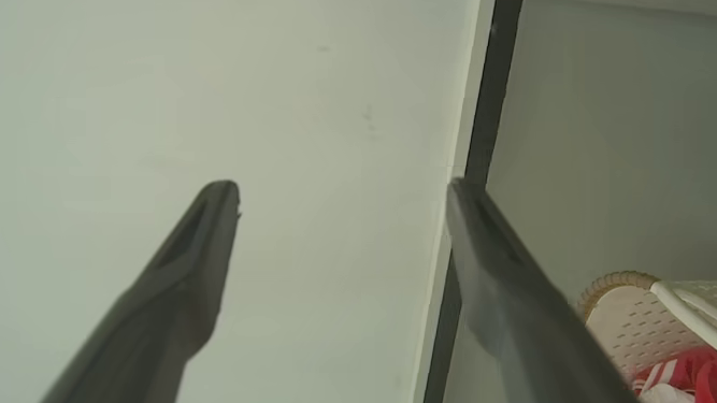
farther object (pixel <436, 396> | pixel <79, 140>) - Pixel <436, 396>.
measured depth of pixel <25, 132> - 598mm.
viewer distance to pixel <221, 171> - 682mm.
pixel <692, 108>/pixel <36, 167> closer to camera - Pixel <692, 108>.
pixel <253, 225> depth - 728mm.
